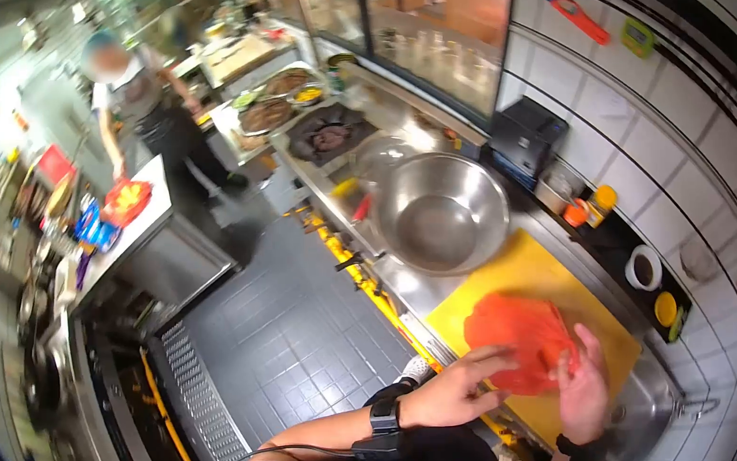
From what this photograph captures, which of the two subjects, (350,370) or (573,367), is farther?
(350,370)

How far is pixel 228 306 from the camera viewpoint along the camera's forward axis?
61.01 inches

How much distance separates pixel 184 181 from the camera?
1712 mm

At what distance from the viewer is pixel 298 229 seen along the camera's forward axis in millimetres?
1654

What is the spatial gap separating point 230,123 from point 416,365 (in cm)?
158.6

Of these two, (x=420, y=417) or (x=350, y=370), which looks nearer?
(x=420, y=417)

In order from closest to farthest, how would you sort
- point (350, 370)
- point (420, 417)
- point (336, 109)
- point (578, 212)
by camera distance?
1. point (420, 417)
2. point (578, 212)
3. point (336, 109)
4. point (350, 370)

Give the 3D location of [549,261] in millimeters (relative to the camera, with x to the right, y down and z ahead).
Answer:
(507, 94, 708)

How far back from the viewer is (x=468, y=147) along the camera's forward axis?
0.807m

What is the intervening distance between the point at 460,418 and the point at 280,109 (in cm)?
137.1

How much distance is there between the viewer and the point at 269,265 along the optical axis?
1624 mm

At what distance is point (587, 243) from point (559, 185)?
173 mm

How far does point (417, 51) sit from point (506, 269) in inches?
33.39

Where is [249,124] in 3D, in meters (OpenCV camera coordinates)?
(-0.570, -0.495, 1.237)

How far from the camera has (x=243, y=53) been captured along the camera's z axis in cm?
170.6

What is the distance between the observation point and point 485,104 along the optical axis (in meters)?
0.848

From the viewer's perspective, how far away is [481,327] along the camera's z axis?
0.574m

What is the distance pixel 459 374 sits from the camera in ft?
1.009

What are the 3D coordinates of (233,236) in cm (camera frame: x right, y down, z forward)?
(-88.0, 5.0, 176.0)

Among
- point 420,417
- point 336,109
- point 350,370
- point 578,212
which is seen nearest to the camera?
point 420,417

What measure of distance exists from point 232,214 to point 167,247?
991mm

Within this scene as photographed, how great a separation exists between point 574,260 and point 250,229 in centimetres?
175.5
